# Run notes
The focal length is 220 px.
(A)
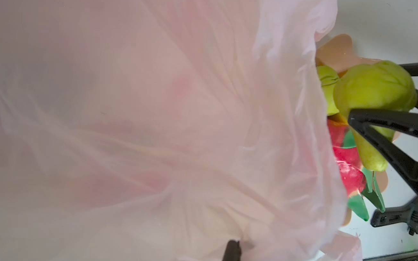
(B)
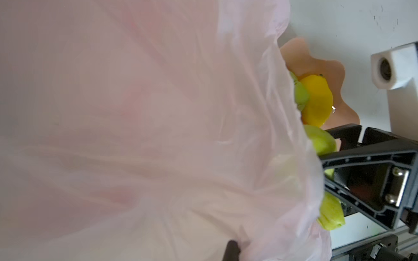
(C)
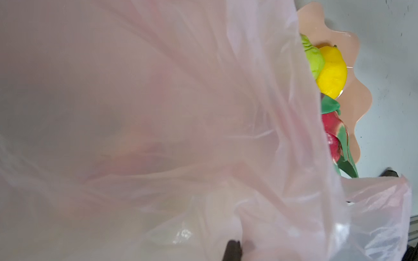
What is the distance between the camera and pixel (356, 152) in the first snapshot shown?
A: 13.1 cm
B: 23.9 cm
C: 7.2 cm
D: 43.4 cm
B
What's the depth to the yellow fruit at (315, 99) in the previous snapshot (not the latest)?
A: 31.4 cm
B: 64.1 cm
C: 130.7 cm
A
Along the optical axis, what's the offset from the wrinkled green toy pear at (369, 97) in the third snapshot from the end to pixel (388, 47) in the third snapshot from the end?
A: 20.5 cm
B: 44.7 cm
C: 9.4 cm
A
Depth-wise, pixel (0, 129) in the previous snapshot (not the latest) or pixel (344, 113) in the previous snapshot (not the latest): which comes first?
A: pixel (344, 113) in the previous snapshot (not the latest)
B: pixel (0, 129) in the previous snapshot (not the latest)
B
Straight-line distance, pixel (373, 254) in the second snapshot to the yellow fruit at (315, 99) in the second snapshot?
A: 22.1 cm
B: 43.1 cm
B
